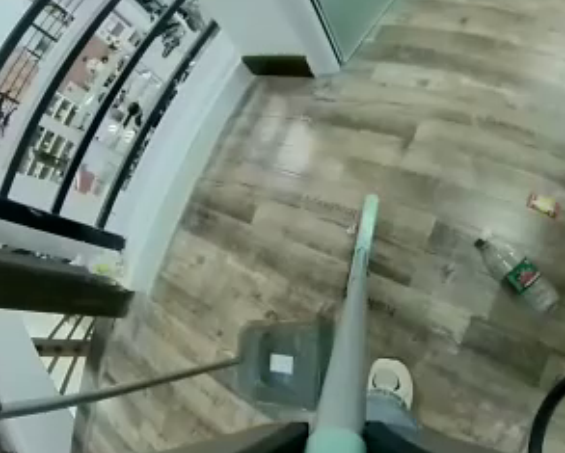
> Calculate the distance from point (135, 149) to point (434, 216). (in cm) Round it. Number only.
109
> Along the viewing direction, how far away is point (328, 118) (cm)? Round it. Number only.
101
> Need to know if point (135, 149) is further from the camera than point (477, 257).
yes
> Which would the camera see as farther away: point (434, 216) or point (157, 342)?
point (157, 342)
